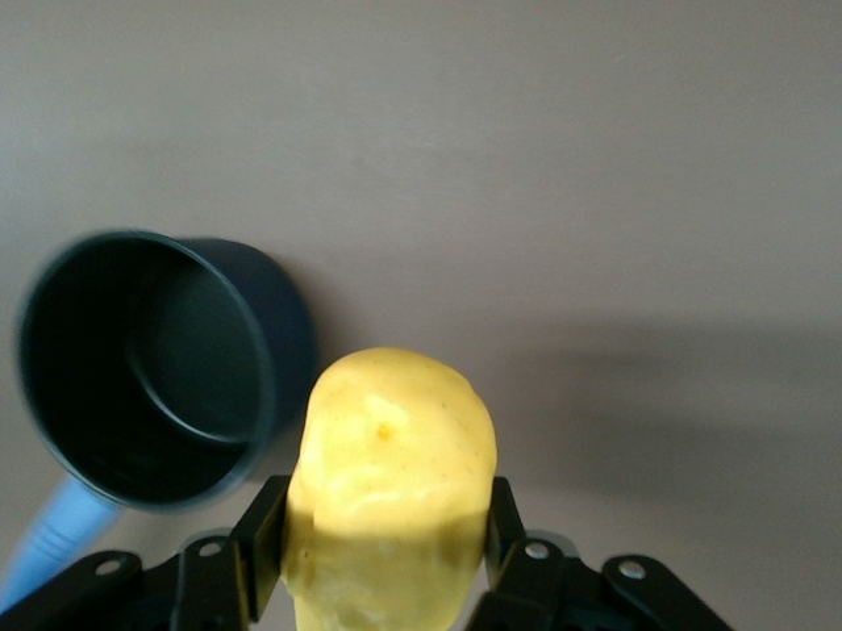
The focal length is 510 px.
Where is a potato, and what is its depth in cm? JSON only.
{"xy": [390, 496], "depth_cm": 12.5}
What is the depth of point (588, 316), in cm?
32.5
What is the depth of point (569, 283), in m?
0.324
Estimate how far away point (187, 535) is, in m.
0.415
